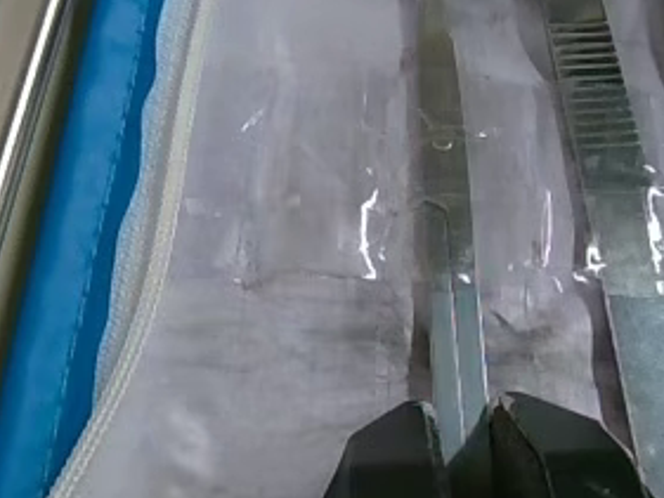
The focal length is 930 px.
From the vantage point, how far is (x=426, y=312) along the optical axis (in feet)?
0.360

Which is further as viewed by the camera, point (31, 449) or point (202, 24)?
point (202, 24)

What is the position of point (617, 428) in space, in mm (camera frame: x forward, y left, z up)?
(101, -32, -20)

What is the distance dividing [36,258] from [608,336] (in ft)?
0.225

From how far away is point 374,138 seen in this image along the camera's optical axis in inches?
4.93

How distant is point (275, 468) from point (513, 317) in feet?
0.109

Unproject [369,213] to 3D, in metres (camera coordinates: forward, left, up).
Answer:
(0.118, -0.005, 0.004)

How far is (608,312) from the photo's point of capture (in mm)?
110

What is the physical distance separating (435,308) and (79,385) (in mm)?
42

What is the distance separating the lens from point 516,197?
0.119m

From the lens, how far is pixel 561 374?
0.345ft

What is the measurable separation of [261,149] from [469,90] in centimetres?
3.0

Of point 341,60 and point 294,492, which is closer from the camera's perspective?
point 294,492

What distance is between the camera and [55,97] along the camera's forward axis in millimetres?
132

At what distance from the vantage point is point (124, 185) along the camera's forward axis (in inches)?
4.66

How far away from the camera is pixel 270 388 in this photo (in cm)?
10.4

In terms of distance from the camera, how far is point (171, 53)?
5.12 inches

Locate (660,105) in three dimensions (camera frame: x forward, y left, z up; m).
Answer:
(0.130, -0.046, 0.020)

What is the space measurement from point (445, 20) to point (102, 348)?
6.9 cm

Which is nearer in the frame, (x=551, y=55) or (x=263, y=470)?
(x=263, y=470)
